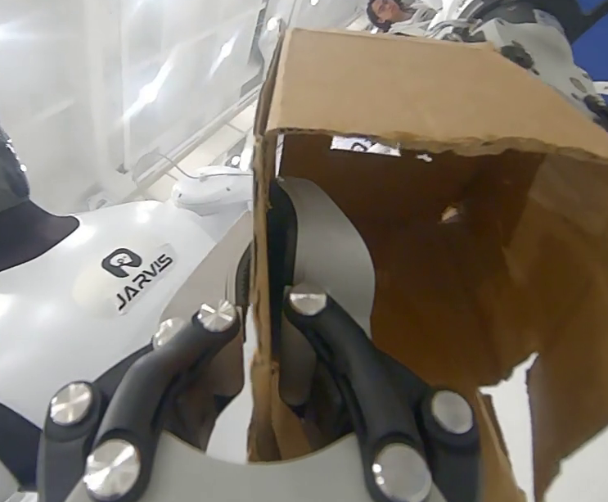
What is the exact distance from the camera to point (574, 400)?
104 millimetres

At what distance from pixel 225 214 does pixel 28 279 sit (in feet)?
0.895

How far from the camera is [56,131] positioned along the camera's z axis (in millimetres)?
3990

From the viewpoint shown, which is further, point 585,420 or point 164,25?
point 164,25

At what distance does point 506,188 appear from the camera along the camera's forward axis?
14.0 cm

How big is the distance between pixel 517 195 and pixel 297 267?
83 millimetres

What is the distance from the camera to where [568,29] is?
0.232m

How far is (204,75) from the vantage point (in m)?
5.516

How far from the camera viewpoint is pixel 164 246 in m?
0.392

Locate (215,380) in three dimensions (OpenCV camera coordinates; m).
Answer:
(-0.018, 0.027, 0.084)

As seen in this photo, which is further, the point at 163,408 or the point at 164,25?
the point at 164,25

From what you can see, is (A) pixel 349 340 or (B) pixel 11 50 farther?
(B) pixel 11 50

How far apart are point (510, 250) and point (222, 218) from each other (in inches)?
17.41

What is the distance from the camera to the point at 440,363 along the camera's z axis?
0.489ft

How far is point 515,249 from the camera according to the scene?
0.440ft

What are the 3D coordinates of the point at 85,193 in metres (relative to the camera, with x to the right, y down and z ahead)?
(-2.743, -0.711, 4.705)

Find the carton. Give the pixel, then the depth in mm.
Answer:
(412, 78), 104 mm

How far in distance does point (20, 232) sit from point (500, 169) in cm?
43.2
